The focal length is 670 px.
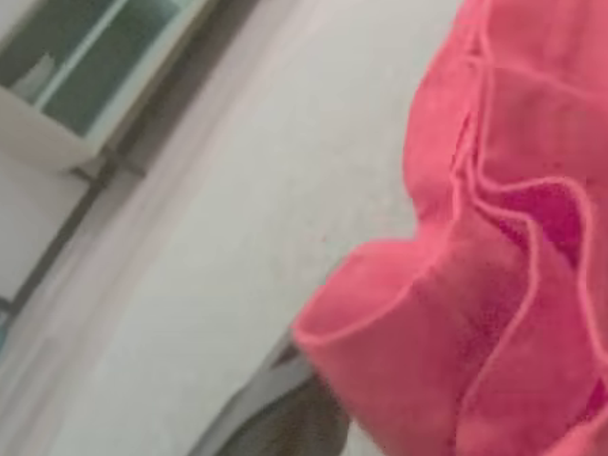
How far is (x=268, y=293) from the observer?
0.311 m

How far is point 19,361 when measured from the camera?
206.8 cm

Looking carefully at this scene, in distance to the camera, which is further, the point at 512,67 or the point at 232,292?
the point at 232,292

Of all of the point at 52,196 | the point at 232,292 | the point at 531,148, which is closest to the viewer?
the point at 531,148

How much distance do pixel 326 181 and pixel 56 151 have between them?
1994 mm

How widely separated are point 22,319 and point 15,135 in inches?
21.57

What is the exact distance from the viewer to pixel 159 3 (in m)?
2.253

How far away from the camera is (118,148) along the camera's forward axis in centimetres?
235.3

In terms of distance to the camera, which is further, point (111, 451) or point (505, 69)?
point (111, 451)

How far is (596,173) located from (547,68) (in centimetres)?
2.2

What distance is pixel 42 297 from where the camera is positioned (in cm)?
225.7

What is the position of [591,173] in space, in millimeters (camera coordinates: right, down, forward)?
(44, -9, 98)

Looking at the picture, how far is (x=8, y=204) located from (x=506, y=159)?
239.9 cm

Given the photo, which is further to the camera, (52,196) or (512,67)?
(52,196)

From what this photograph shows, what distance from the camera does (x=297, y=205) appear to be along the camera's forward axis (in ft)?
1.108

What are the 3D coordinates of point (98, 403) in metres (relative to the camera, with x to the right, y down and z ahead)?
(-0.108, 0.097, 0.414)

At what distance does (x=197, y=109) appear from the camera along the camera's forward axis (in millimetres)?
2203

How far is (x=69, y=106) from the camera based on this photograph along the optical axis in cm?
212.3

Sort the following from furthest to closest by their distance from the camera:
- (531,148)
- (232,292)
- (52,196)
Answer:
(52,196) > (232,292) > (531,148)

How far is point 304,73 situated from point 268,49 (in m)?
1.604

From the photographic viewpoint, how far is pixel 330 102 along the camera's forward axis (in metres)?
0.391

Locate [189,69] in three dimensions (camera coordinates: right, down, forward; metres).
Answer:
(-0.388, -0.565, 2.586)

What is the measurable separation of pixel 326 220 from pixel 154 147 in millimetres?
2061
